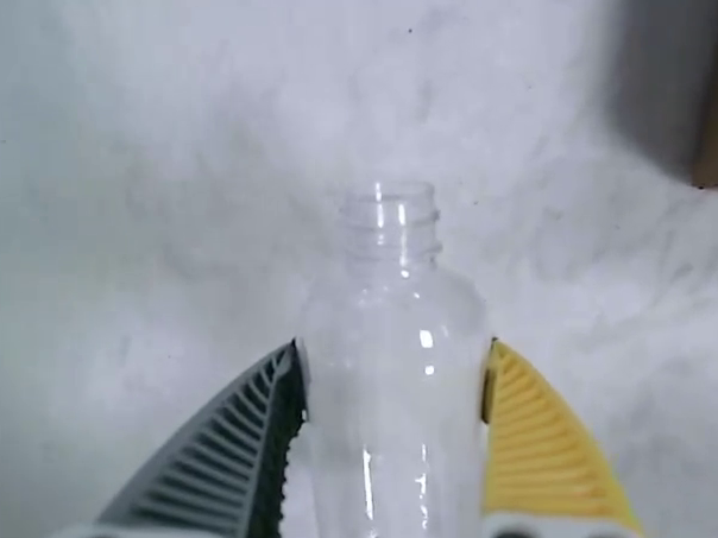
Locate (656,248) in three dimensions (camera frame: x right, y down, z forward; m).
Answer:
(0.097, -0.007, 0.175)

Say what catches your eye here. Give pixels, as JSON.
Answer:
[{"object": "clear bottle", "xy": [392, 346]}]

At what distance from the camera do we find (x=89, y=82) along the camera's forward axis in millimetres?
175

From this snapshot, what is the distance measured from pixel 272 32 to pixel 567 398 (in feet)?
0.506

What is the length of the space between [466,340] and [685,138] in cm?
11.2

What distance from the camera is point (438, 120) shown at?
6.82 inches

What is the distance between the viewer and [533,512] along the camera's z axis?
0.262 ft

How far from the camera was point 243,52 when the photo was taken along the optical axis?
173mm

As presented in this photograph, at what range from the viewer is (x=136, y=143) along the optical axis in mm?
177

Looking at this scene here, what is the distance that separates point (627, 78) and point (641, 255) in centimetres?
5.7

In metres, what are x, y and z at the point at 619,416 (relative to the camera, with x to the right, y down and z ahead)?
(0.088, 0.050, 0.181)

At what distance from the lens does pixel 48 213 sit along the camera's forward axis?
0.180 m

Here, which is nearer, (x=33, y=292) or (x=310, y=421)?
(x=310, y=421)

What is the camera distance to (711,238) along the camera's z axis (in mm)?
175

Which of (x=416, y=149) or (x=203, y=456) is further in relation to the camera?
(x=416, y=149)

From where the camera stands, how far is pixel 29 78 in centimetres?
17.6

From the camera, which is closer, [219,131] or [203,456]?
[203,456]

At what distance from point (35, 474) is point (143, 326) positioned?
0.067 metres
